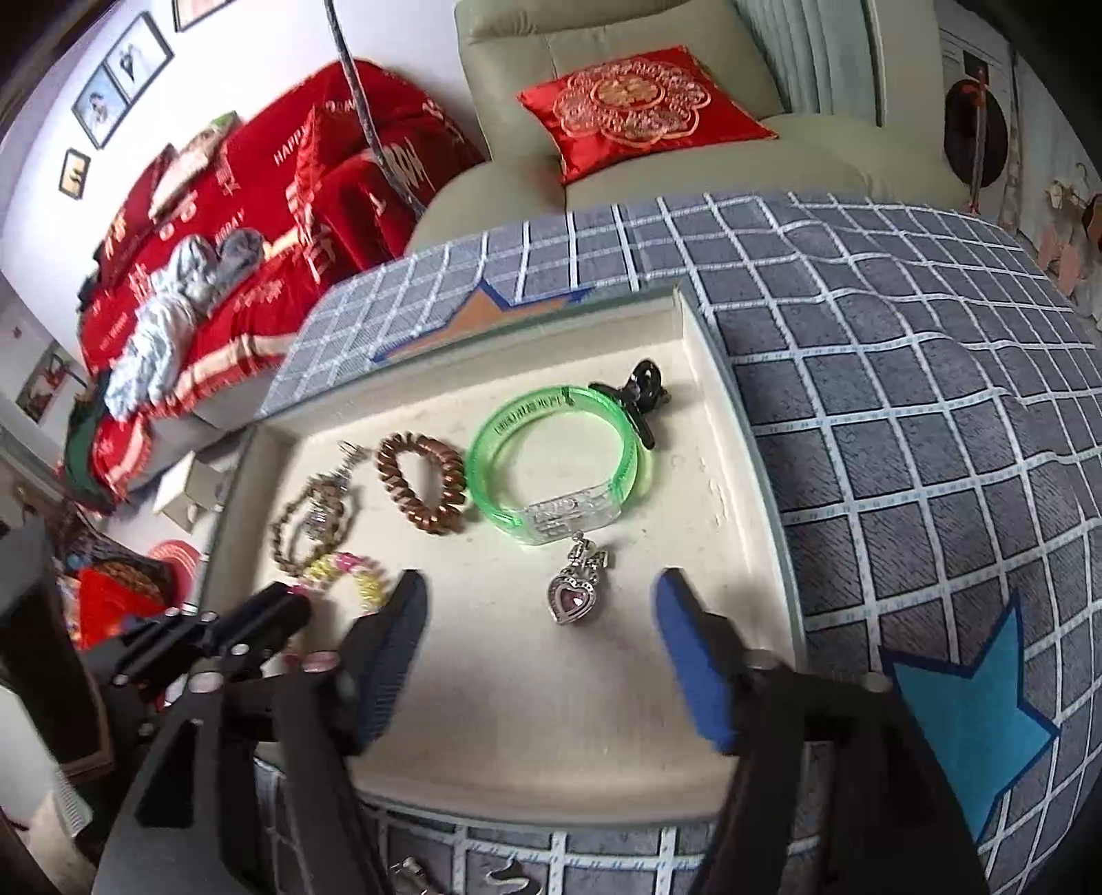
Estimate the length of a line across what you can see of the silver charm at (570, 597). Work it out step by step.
Real size ≈ 3.0 cm
Opposite edges: (558, 623), (593, 552)
Size in the image = sqrt((593 - 558)^2 + (623 - 552)^2) = 79 px
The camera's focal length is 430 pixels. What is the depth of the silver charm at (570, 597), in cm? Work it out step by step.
Depth = focal length * real size / size in the image = 430 * 3.0 / 79 = 16.3 cm
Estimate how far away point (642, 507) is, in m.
0.17
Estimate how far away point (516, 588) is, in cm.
16.7
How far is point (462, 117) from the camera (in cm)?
104.5
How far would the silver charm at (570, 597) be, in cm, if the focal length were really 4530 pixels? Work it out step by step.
Depth = focal length * real size / size in the image = 4530 * 3.0 / 79 = 172.0 cm
